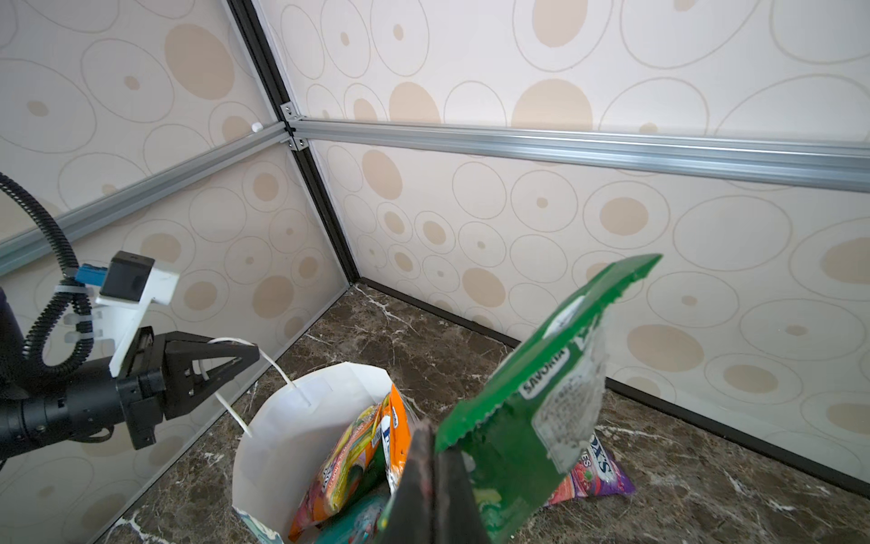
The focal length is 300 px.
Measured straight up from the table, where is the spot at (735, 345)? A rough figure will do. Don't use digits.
Fifteen centimetres.
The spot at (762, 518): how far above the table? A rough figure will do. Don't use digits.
Zero centimetres.
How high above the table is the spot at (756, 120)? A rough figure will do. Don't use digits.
Forty-four centimetres.
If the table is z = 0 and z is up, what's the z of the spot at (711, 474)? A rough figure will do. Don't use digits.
Zero centimetres.
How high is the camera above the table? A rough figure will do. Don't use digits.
Fifty-eight centimetres.
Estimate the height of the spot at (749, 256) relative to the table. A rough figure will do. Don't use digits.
Thirty centimetres.
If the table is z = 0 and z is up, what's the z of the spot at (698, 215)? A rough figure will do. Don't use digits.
Thirty-four centimetres.
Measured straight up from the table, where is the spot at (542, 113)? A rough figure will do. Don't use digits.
Forty-four centimetres.
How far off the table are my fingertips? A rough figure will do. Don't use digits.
Forty-eight centimetres.
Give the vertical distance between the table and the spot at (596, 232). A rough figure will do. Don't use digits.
Twenty-eight centimetres.
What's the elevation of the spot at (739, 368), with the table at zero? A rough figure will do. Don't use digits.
Eleven centimetres.
